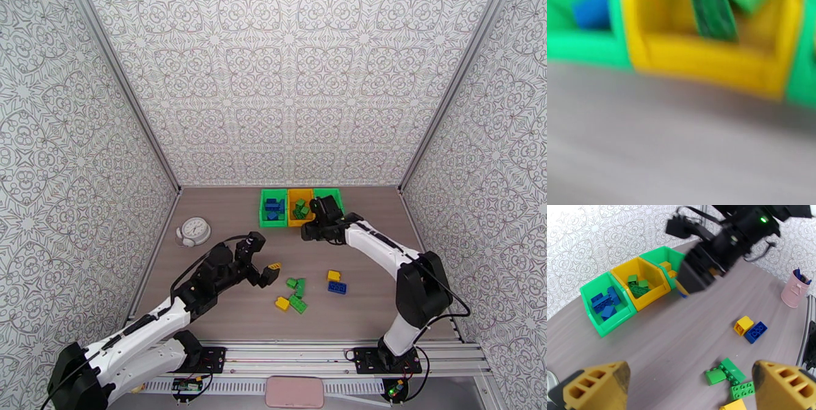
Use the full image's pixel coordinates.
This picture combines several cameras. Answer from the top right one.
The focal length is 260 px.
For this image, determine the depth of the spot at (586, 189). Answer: 231 mm.
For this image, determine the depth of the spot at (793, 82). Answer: 163 mm.
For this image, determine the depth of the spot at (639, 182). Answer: 219 mm.
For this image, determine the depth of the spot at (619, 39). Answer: 193 mm.
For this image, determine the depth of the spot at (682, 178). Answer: 211 mm.
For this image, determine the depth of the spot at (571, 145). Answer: 244 mm.
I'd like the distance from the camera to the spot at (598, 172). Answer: 231 mm.
